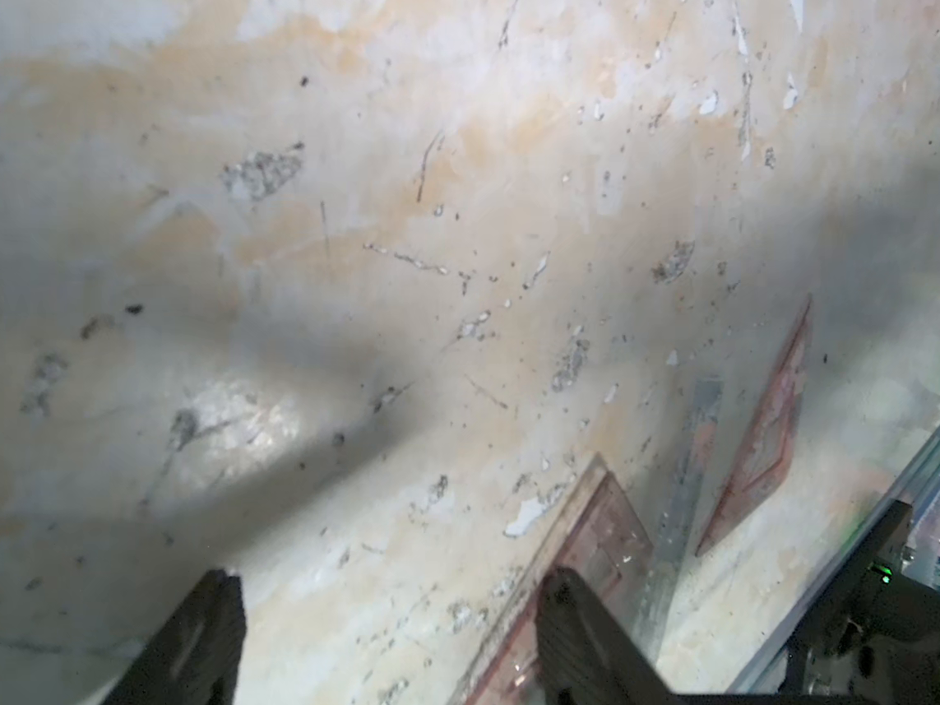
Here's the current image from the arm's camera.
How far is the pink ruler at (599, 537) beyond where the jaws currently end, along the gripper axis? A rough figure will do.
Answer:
6 centimetres
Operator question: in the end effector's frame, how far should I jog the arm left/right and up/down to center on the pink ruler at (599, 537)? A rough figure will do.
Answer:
right by 7 centimetres / down by 6 centimetres
